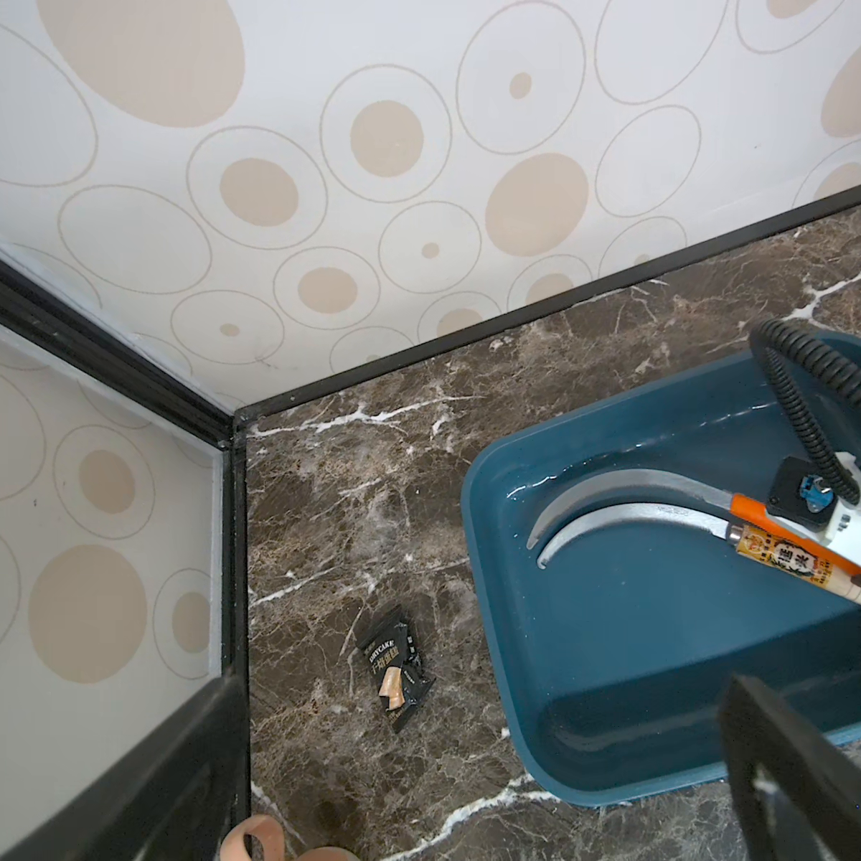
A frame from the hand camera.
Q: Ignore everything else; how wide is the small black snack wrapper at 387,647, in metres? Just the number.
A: 0.043
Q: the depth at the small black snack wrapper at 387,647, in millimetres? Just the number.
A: 411
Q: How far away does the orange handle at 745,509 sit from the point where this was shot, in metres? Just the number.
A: 0.371
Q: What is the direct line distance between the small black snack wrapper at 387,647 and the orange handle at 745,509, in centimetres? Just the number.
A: 30.9
